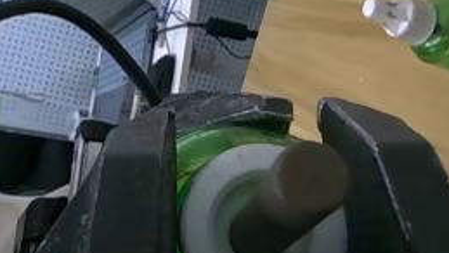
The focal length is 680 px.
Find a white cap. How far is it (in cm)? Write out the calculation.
Pixel: (408, 18)
Edge pixels: (373, 20), (435, 20)
Span in pixels = 435 - 373 = 62 px
True span ≈ 3.6 cm
Depth = focal length * true span / span in pixels = 680 * 3.6 / 62 = 39.5 cm
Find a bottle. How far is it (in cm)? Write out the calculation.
Pixel: (446, 30)
Edge pixels: (428, 0), (428, 61)
Span in pixels = 61 - 0 = 61 px
True span ≈ 3.9 cm
Depth = focal length * true span / span in pixels = 680 * 3.9 / 61 = 43.5 cm
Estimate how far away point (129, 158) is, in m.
0.080
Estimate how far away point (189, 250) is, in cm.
8.2
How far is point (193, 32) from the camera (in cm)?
100.9
